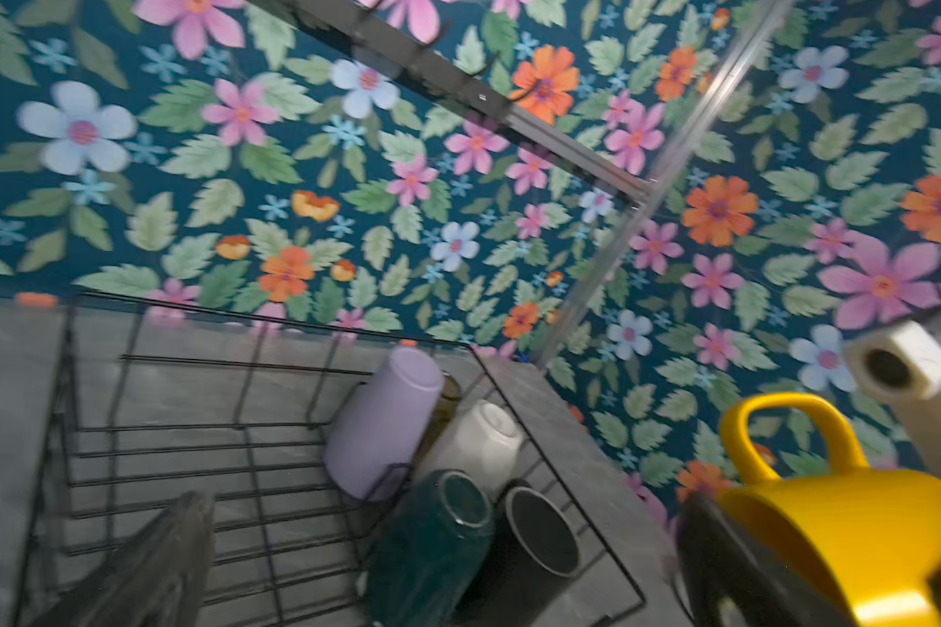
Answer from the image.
- How far into the scene is the black mug at pixel 532,563, counting from the camera in centimeters? Round it. Number only.
= 38
- Is the width of the lilac tumbler at pixel 378,428 above 19 cm?
= No
- Measure the straight-line distance from the black mug at pixel 532,563 to the lilac tumbler at pixel 378,428. I need it in centimeters. Round it. Number only.
= 17
- Need depth of the lilac tumbler at pixel 378,428 from the camera. I need it in centimeters. Round it. Number only.
= 45
